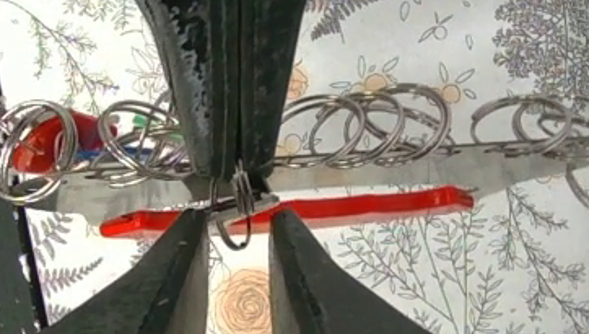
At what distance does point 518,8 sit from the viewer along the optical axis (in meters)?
0.36

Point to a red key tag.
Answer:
(46, 140)

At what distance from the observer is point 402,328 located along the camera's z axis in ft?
0.28

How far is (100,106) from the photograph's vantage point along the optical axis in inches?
14.55

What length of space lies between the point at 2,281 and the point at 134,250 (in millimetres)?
75

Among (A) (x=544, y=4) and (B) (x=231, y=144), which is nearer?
(B) (x=231, y=144)

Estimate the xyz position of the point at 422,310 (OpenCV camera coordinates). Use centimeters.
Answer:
(6.1, 6.9, 35.2)

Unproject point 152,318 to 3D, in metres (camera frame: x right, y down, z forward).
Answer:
(-0.018, 0.019, 0.087)

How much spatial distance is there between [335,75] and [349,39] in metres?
0.02

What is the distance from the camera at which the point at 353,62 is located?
361mm

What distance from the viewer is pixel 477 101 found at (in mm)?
355

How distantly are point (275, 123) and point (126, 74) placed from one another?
262 millimetres

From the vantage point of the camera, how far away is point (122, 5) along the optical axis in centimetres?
37.2

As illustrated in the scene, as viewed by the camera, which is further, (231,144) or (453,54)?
(453,54)

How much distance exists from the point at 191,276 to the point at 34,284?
0.928ft

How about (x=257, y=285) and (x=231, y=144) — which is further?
(x=257, y=285)

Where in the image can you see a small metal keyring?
(239, 206)

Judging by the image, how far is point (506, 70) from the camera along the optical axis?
1.163ft

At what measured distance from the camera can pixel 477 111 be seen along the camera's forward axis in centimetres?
35.2
